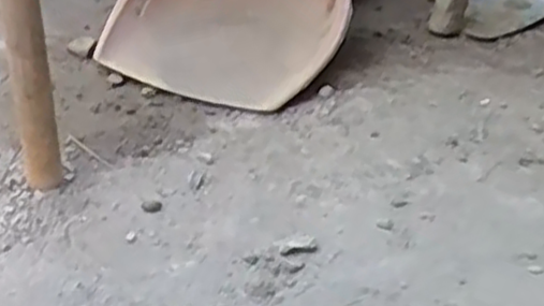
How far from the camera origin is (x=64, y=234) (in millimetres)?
1051

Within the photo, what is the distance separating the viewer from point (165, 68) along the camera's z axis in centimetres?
153.6

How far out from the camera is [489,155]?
123.8 cm

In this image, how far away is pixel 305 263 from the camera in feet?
3.35

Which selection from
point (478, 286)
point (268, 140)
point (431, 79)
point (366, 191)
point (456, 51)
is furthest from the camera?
point (456, 51)

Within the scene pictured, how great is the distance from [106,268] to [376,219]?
1.207ft

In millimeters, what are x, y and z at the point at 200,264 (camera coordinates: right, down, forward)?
(-91, 141, 1031)

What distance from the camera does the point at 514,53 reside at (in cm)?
165.6

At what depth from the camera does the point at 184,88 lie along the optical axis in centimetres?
145.0

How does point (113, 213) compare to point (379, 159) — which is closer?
point (113, 213)

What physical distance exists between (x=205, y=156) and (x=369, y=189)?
0.26m

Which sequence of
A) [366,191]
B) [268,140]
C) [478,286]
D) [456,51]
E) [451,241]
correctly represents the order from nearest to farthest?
[478,286] → [451,241] → [366,191] → [268,140] → [456,51]

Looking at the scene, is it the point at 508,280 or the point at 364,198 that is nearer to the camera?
the point at 508,280

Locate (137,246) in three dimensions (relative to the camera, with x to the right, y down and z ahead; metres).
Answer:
(-0.176, 0.123, 1.064)

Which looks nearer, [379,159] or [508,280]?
[508,280]

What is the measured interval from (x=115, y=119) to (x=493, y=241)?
2.159ft

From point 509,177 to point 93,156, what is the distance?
61.5 centimetres

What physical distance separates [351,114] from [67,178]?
0.48 metres

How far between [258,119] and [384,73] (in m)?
0.29

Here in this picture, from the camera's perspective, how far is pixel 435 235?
108.4 centimetres

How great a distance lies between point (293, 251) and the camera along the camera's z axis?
1035 mm

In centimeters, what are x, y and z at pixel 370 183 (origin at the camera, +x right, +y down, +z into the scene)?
(14.2, 4.3, 120.3)

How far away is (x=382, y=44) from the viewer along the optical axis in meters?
1.65
